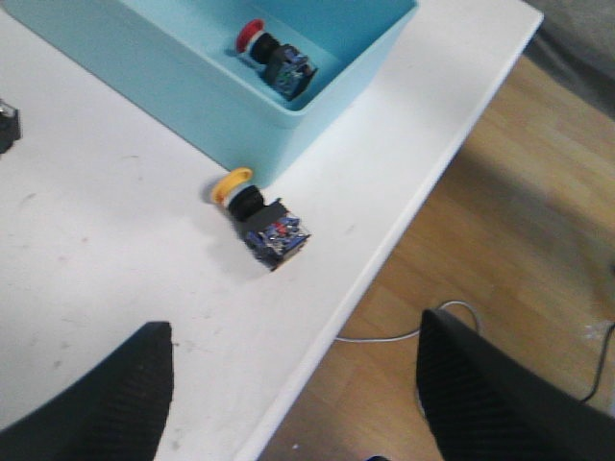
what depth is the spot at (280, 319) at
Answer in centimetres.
34.2
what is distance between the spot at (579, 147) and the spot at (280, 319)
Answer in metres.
1.749
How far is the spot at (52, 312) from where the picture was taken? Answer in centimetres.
30.2
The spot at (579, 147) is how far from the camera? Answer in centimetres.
173.5
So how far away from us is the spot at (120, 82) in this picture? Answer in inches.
15.6
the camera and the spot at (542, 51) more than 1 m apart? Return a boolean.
false
